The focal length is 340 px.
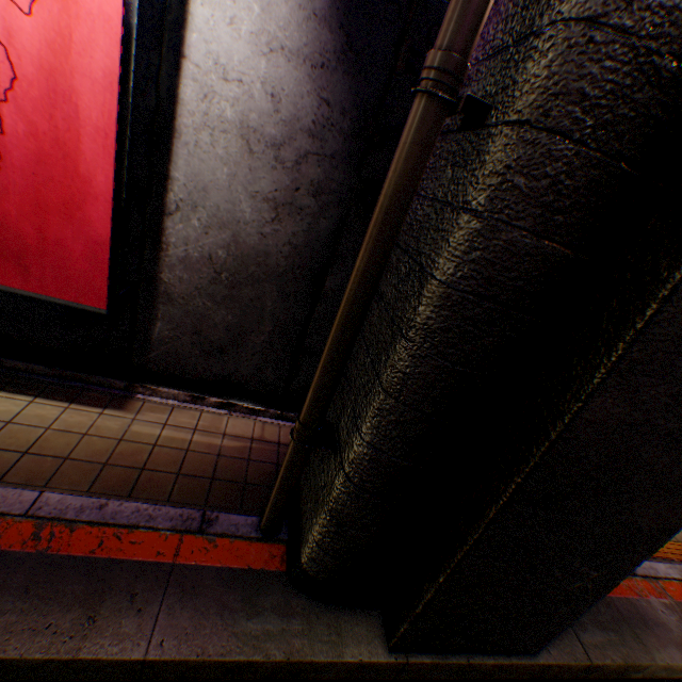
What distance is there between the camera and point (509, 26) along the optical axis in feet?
6.01

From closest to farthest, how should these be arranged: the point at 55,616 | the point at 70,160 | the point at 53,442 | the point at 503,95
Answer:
the point at 503,95, the point at 55,616, the point at 70,160, the point at 53,442

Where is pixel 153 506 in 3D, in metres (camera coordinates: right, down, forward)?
(-1.75, 1.55, 3.20)

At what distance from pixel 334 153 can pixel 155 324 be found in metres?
2.83

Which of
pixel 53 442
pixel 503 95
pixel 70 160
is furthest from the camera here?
pixel 53 442

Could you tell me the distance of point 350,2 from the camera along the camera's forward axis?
2.97 m

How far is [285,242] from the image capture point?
12.6 ft

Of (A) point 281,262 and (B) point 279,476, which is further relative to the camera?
(A) point 281,262

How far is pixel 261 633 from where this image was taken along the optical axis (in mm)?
2646

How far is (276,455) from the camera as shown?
167 inches

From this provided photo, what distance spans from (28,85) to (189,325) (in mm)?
2405

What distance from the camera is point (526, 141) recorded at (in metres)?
1.58

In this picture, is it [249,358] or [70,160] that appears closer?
[70,160]

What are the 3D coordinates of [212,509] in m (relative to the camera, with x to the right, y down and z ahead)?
(-1.27, 1.66, 3.36)

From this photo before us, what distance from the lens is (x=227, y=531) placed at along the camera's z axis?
323 cm

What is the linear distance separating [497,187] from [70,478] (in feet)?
13.6

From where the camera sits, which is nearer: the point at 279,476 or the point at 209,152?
the point at 279,476

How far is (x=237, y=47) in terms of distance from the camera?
9.90 feet

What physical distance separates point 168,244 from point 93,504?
8.58 feet

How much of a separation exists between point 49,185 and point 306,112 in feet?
7.58

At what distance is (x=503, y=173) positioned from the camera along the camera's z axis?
166 centimetres

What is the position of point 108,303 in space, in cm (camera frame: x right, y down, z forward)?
(-224, -36, 327)

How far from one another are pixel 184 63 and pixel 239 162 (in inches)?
34.0
